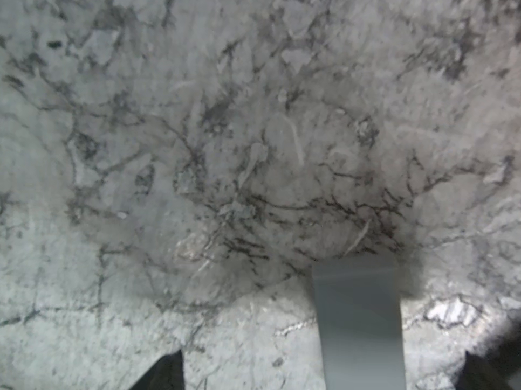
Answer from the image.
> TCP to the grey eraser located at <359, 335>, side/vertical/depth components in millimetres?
right: 13, up: 3 and forward: 9
